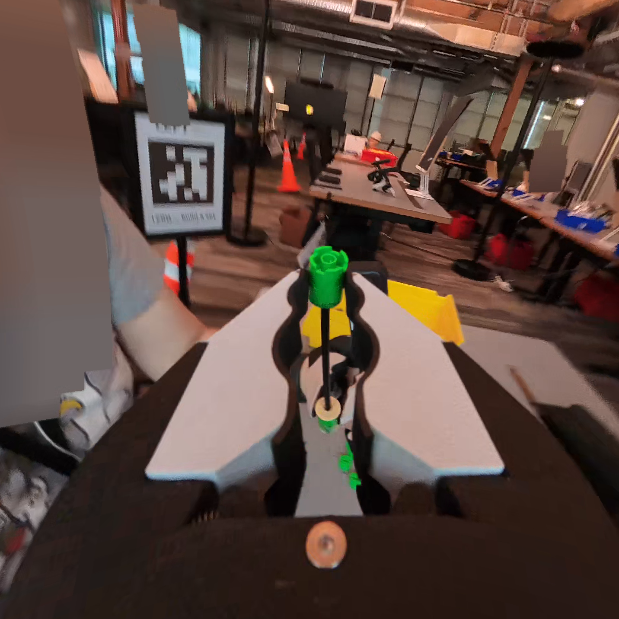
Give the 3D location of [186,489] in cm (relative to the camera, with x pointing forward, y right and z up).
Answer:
(6.3, -2.1, -3.1)

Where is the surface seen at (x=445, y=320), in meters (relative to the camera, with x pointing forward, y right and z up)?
(0.743, 0.301, -0.022)

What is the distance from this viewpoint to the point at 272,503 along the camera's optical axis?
0.402m

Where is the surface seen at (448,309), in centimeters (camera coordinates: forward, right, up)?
(74.8, 31.0, 0.2)

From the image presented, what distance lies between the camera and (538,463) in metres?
0.063

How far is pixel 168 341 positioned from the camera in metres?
0.482

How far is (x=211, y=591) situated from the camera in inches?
1.87

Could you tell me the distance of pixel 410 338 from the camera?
9.4cm

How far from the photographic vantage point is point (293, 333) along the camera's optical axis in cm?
10.2

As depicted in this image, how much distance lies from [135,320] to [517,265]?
421.9 cm

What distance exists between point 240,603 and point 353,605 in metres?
0.014

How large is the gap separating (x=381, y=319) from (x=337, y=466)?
1.394 feet

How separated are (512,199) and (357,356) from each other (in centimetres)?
408.6

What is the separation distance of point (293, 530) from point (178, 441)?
0.031 meters

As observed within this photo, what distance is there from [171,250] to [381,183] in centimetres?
125.2

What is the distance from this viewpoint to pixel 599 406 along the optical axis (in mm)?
660

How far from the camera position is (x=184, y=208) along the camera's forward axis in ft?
2.995

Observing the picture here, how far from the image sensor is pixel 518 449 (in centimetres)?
6.5
